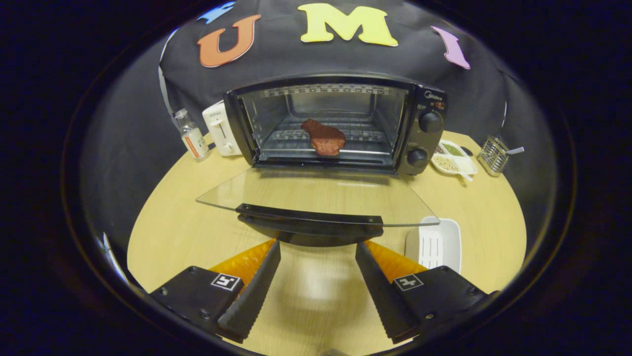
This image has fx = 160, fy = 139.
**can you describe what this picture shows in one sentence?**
a two-jawed gripper points at a black toaster oven with its glass door down and a brown meat-like piece inside, on a light wood table with a few kitchen items around it and colourful letters on a dark backdrop behind.

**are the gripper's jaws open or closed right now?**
the gripper is open, with a clear gap between its two jaws.

**Quick one: depth of the surface at x=401, y=176? Roughly is fine.**
0.29 meters

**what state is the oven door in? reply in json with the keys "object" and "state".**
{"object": "oven door", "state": "open"}

